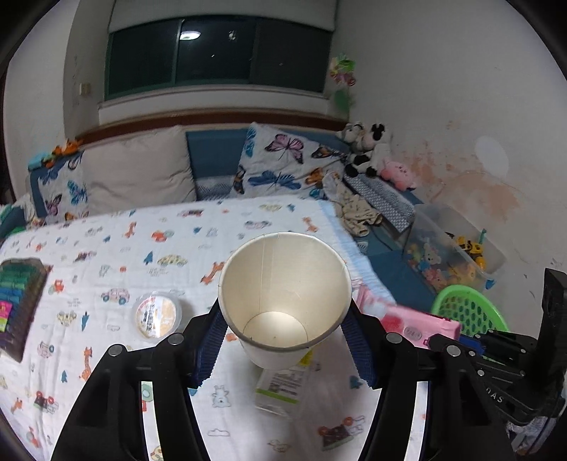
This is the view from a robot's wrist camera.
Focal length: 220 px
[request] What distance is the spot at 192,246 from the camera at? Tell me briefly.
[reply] Seen from the camera, the spot at 192,246 lies at a depth of 35.7 cm.
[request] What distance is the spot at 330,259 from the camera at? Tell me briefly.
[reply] Seen from the camera, the spot at 330,259 lies at a depth of 12.8 cm.
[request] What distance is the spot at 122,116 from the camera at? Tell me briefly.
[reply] Seen from the camera, the spot at 122,116 lies at a depth of 120.9 cm.
